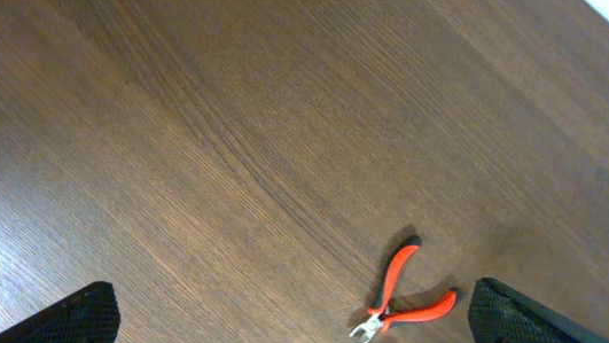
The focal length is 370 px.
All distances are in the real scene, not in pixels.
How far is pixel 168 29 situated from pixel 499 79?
1.152 feet

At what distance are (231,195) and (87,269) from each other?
13.7 centimetres

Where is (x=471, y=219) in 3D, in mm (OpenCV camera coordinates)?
(166, 48, 373)

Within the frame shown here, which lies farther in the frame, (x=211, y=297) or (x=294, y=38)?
(x=294, y=38)

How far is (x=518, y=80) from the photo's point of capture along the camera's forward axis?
1.340 ft

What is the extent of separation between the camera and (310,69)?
14.77 inches

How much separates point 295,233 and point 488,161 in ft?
0.698

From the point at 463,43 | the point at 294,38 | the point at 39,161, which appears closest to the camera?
the point at 39,161

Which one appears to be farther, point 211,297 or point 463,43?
point 463,43

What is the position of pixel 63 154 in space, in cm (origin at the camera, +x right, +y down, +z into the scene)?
(-21.7, -1.5, 32.9)

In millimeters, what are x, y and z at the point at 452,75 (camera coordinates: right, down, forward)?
(157, -103, 397)

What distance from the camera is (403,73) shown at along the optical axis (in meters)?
0.389

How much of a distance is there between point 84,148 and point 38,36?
120 mm

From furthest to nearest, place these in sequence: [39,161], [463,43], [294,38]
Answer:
1. [463,43]
2. [294,38]
3. [39,161]

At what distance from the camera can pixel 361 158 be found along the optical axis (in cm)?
36.7

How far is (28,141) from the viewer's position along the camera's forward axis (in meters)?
0.326

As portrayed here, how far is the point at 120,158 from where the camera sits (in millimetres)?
335

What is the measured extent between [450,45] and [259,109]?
0.219 metres

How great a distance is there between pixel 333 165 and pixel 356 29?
0.489ft

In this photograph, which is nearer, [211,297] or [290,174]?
[211,297]

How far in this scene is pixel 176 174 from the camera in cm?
33.9

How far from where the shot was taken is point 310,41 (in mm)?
380

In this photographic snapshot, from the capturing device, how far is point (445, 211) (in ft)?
1.214
